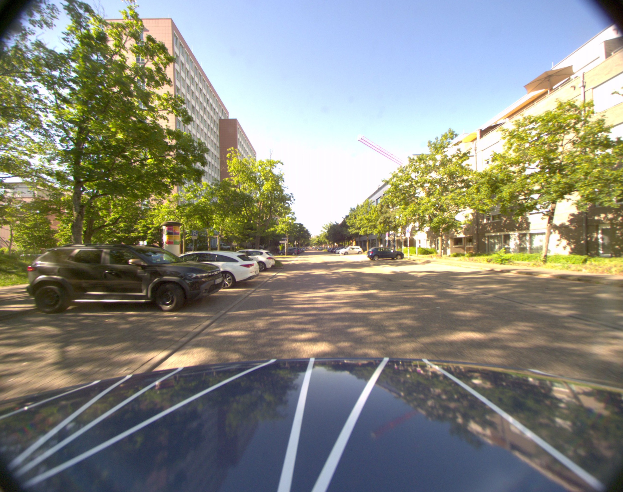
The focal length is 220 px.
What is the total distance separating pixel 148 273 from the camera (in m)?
5.20

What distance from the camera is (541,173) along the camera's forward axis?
11.7 m

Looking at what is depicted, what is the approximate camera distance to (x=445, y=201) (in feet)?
57.7

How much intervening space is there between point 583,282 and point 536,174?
6.52 m

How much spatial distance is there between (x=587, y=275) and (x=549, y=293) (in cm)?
443

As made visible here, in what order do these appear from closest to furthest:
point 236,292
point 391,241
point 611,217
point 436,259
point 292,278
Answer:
point 236,292 → point 292,278 → point 611,217 → point 436,259 → point 391,241

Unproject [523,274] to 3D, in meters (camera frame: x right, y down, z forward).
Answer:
(9.82, 1.24, 10.22)

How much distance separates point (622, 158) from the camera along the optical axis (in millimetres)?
9760

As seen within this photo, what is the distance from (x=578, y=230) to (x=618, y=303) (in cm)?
1346

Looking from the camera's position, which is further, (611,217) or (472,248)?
(472,248)

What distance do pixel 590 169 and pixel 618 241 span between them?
6.90 m

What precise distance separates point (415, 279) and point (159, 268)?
10.5 m

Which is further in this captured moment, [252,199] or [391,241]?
[391,241]

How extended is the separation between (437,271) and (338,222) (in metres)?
64.1

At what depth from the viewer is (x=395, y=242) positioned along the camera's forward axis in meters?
42.6

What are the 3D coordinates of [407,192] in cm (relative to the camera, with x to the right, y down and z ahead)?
(1014, -602, 2344)

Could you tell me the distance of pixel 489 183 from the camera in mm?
12086

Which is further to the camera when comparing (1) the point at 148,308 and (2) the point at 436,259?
(2) the point at 436,259

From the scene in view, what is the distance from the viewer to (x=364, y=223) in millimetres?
37582

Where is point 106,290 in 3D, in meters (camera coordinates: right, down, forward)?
(-4.79, 0.98, 5.09)

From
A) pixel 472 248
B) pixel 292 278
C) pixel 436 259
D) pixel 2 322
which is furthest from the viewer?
pixel 472 248

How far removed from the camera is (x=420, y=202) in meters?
19.2

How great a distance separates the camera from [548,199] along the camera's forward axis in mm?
10357
